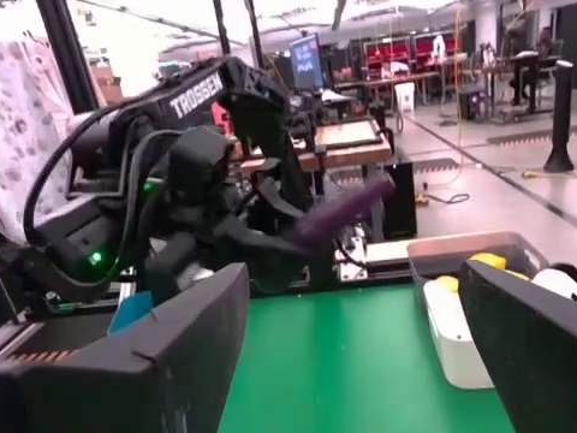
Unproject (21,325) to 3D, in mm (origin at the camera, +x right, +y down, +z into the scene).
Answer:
(-1761, 719, 2663)

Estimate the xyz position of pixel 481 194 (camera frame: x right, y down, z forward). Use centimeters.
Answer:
(171.9, -19.8, 336.3)

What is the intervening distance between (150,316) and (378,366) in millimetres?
529

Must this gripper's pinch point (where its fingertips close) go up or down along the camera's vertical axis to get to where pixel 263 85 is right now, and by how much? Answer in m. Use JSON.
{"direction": "up", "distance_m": 0.192}

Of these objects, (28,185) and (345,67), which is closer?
(28,185)

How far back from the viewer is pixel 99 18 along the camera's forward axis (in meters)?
4.86

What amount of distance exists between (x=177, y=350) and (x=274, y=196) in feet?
0.97

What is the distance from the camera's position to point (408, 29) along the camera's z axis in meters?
5.31

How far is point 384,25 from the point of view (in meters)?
5.28

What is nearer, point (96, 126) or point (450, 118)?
point (96, 126)

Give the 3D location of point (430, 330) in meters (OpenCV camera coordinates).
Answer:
(0.218, 0.174, 0.584)

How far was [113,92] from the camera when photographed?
16.631 ft

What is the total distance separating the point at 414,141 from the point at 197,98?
500.2 centimetres

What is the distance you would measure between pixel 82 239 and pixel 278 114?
1.064 feet

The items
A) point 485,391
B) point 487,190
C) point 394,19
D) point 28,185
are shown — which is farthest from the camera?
point 394,19

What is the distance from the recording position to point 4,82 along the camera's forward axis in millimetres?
2655

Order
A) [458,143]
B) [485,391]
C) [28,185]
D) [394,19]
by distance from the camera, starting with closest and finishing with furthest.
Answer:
1. [485,391]
2. [28,185]
3. [458,143]
4. [394,19]

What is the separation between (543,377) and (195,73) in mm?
446

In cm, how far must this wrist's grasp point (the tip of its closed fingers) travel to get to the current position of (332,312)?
60.3

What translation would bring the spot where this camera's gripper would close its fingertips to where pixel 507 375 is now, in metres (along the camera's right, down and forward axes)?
(0.030, 0.017, -0.027)

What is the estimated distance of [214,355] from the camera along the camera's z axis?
0.274 ft

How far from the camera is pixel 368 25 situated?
5.27 metres

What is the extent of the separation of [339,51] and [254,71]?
5.36 metres

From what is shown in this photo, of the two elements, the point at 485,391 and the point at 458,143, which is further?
the point at 458,143

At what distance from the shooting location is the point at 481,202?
3.19 meters

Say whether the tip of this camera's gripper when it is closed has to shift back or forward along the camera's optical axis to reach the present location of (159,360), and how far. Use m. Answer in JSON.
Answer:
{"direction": "back", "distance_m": 0.046}

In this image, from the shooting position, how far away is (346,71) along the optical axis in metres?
5.48
